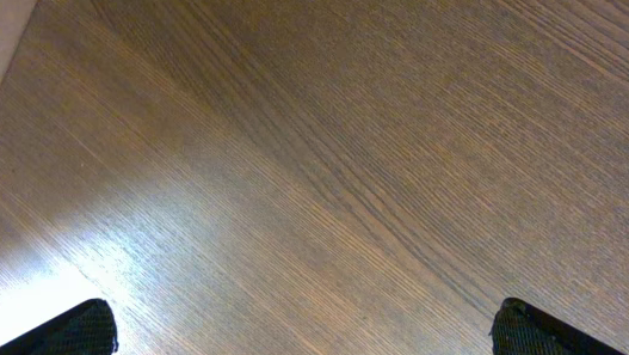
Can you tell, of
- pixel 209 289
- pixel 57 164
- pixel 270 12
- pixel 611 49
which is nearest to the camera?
pixel 611 49

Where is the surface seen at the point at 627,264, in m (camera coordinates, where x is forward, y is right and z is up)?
(0.240, 0.195, -0.054)

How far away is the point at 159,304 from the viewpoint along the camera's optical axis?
1.080 feet

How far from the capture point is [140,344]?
1.115 feet

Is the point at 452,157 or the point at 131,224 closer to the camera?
the point at 452,157

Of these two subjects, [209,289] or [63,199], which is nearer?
[209,289]

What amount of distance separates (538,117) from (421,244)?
11.0 cm

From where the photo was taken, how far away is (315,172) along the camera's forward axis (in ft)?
0.923

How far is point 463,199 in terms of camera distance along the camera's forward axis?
25.9cm

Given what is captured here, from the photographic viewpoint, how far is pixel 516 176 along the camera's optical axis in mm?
250

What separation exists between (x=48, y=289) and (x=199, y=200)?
0.190 m

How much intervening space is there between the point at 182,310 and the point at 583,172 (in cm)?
31.3

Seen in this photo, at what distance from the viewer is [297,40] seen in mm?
273

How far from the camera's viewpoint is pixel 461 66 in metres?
0.249

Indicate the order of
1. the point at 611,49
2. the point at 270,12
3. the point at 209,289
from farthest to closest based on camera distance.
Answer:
the point at 209,289 > the point at 270,12 > the point at 611,49

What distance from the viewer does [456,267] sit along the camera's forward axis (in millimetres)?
265

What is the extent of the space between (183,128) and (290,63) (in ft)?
0.326

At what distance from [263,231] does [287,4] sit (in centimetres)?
16.6

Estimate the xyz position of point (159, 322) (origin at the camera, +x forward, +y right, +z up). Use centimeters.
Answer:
(33.2, -13.4, -12.5)

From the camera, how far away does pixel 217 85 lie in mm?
291

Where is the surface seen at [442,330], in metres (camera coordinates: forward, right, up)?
(0.273, 0.090, -0.108)

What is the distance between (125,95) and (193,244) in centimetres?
13.3

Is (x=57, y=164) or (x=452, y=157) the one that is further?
(x=57, y=164)
